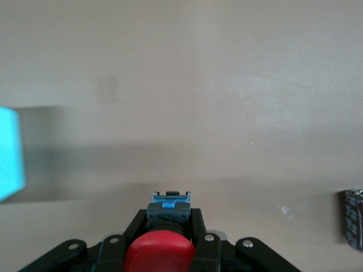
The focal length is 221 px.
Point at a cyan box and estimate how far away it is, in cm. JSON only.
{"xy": [10, 153], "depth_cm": 23.1}
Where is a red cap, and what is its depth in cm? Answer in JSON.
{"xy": [158, 252], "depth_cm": 10.7}
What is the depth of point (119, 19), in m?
0.24
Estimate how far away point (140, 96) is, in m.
0.25
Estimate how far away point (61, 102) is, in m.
0.25
